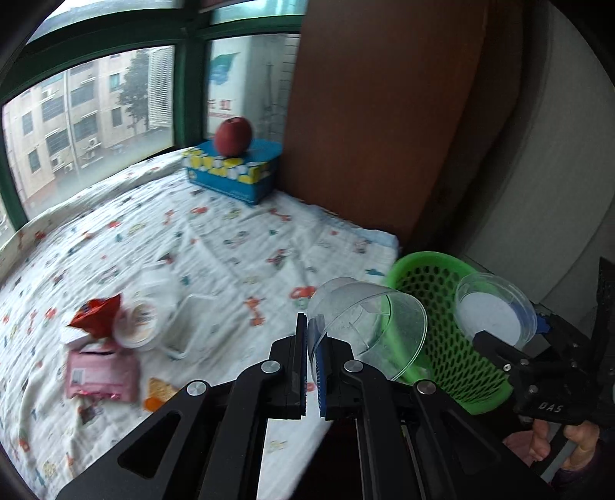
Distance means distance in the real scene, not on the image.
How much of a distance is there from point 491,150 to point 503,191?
0.17 m

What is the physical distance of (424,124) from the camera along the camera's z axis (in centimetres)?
29.1

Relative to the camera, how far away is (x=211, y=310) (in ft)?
0.97

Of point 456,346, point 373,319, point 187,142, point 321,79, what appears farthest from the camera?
point 187,142

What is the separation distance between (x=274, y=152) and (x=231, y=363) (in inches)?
16.56

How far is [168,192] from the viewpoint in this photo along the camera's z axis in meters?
0.48

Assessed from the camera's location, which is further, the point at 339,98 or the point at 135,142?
the point at 135,142

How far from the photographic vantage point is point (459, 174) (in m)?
0.55

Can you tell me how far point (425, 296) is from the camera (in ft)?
1.35

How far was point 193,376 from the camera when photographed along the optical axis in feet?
0.76

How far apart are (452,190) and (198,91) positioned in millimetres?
863

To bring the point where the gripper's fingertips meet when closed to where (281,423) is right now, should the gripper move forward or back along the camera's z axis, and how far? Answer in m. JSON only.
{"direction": "forward", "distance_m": 0.074}

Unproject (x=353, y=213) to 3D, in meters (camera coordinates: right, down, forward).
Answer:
(0.092, -0.096, 0.457)

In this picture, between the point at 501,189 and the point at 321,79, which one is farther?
the point at 501,189

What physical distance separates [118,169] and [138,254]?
1.372 ft

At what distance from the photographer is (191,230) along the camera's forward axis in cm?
39.9

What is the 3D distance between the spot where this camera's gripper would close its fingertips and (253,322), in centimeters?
18.2

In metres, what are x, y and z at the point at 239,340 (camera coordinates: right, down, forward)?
(-0.084, 0.097, 0.273)

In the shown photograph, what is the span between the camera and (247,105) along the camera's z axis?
80.0 cm

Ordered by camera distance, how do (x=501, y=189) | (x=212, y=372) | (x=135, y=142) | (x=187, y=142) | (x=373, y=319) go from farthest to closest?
(x=187, y=142) → (x=135, y=142) → (x=501, y=189) → (x=212, y=372) → (x=373, y=319)

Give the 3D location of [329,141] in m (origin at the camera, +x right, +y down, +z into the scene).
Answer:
(0.041, -0.218, 0.390)

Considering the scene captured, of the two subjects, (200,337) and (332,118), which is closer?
(200,337)

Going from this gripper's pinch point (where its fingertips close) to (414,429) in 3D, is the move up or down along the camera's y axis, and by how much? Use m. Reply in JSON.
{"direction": "down", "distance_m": 0.020}

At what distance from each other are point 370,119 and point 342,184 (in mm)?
139

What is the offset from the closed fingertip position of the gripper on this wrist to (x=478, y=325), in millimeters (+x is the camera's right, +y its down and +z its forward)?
(148, 21, 29)

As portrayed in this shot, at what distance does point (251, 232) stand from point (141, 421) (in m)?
0.35

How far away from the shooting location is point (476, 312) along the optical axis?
0.17 meters
